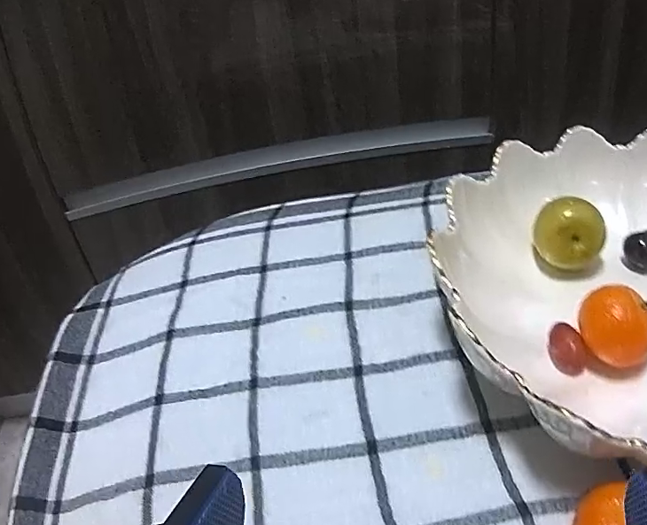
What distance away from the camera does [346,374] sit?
305 millimetres

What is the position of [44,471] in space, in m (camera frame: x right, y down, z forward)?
(-0.171, 0.114, 0.276)

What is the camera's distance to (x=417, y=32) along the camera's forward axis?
598 millimetres

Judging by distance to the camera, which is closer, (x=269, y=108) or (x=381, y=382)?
(x=381, y=382)

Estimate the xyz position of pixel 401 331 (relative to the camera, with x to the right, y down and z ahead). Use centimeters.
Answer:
(4.7, 4.2, 32.5)

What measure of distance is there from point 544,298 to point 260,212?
25.0 cm

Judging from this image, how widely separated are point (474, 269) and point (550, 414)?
12.9 cm

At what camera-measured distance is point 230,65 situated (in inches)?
24.19

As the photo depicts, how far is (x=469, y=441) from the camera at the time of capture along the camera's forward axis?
25.6cm

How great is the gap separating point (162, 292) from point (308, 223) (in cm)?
12.6

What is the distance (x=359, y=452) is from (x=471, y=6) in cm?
53.1

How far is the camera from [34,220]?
2.321 feet

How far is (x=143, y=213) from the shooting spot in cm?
71.9

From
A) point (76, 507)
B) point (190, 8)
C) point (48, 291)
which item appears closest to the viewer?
point (76, 507)

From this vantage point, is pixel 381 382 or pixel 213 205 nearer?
pixel 381 382

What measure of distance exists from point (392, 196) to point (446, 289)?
19.7cm

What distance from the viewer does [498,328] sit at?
28.4 cm

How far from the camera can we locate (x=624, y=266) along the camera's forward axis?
1.068 ft

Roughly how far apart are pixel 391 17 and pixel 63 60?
0.395 m

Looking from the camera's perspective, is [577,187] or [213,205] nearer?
[577,187]

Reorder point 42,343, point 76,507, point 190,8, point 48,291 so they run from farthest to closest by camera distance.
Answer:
point 42,343, point 48,291, point 190,8, point 76,507

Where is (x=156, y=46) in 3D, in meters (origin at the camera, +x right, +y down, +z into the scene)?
(-0.205, -0.255, 0.590)

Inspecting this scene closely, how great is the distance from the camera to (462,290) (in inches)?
10.91
